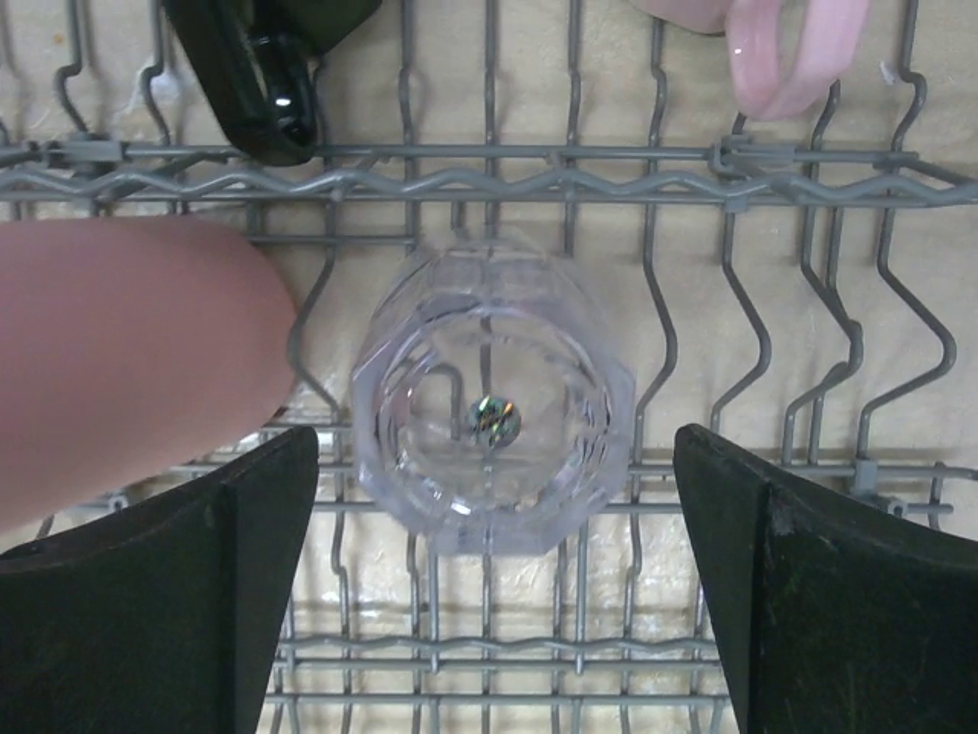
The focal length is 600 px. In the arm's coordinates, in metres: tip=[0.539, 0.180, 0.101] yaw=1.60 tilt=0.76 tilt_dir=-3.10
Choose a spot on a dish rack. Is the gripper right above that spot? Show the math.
Dish rack: pixel (489, 153)
Where the gripper would land: (494, 438)
Error right in the picture ≈ -0.003 m
Error up in the picture ≈ 0.085 m
Picture right, in the arm's axes = (cos(yaw), sin(yaw)) = (cos(1.60), sin(1.60)) = (-0.029, 1.000)
Picture up, in the arm's axes = (-sin(yaw), cos(yaw)) = (-1.000, -0.029)
Move = error right × picture right + error up × picture up = -0.003 × (-0.029, 1.000) + 0.085 × (-1.000, -0.029) = (-0.085, -0.005) m
Goal = tip + move = (0.539, 0.180) + (-0.085, -0.005) = (0.454, 0.175) m
Length of the move = √((-0.085)² + (-0.005)²) = 0.085 m
Lined up (within 0.02 m)? 0.085 ≥ 0.02, so no
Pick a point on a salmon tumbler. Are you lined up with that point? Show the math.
Salmon tumbler: pixel (124, 369)
Where the gripper would land: (494, 438)
Error right in the picture ≈ -0.080 m
Error up in the picture ≈ 0.020 m
Picture right, in the arm's axes = (cos(yaw), sin(yaw)) = (cos(1.60), sin(1.60)) = (-0.029, 1.000)
Picture up, in the arm's axes = (-sin(yaw), cos(yaw)) = (-1.000, -0.029)
Move = error right × picture right + error up × picture up = -0.080 × (-0.029, 1.000) + 0.020 × (-1.000, -0.029) = (-0.018, -0.081) m
Goal = tip + move = (0.539, 0.180) + (-0.018, -0.081) = (0.521, 0.099) m
Length of the move = √((-0.018)² + (-0.081)²) = 0.083 m
Lined up (within 0.02 m)? 0.083 ≥ 0.02, so no
